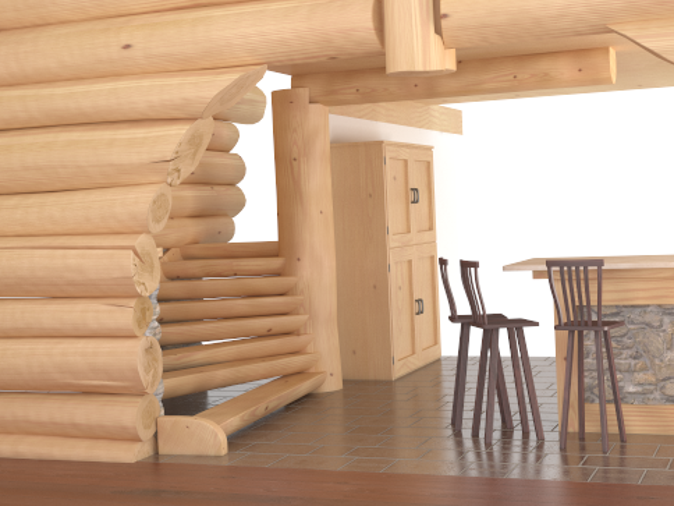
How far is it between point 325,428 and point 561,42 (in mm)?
3736

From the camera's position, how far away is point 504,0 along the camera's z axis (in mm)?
7712

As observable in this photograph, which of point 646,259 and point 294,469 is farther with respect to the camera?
point 646,259

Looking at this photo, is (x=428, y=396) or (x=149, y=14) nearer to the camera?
(x=149, y=14)

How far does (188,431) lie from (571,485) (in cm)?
283

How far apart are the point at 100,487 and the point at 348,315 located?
4.99 metres

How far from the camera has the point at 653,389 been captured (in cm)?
922

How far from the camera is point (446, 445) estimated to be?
355 inches

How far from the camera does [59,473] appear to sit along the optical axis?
8.46m

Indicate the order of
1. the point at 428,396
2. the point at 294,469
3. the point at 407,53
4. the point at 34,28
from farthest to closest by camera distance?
the point at 428,396, the point at 34,28, the point at 294,469, the point at 407,53

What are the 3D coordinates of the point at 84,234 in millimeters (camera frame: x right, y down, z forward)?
(-1868, -133, 9035)

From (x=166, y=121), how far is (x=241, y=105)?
4668mm

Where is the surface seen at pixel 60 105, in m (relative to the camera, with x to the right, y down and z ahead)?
(-2.01, -1.08, 8.88)

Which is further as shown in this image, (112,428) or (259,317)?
(259,317)

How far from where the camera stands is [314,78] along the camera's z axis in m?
11.7

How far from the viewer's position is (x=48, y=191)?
30.2 ft

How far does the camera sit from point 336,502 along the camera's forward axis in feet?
24.2

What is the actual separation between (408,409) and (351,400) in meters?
0.75

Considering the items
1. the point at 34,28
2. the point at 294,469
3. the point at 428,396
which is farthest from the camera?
the point at 428,396

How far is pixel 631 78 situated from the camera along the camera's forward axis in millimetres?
13876

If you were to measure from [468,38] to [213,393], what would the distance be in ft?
17.4

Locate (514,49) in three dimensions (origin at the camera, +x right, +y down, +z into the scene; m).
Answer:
(1.52, -1.74, 10.67)

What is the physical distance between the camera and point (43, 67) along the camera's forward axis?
8.90m
